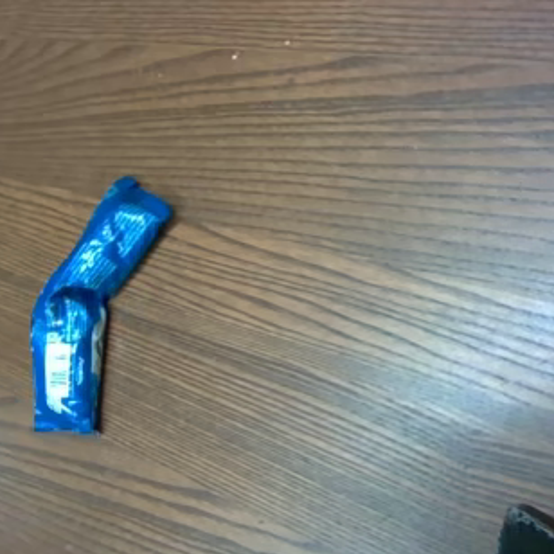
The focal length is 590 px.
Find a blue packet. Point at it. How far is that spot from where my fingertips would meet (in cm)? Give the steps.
Where the fingertips would meet: pixel (209, 535), depth ≈ 9.5 cm
Blue packet: pixel (130, 216), depth ≈ 39.0 cm
Forward = object depth - fingertip depth = 39.0 - 9.5 = 29.5 cm
Right of the fingertips ≈ -5.3 cm
Down from the fingertips ≈ -10.4 cm
Straight-line distance = √(forward² + right² + down²) = √(29.5² + (-5.3)² + (-10.4)²) = 31.7 cm
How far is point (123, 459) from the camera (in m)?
0.403
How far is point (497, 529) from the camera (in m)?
0.291
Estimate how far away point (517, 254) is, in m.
0.301
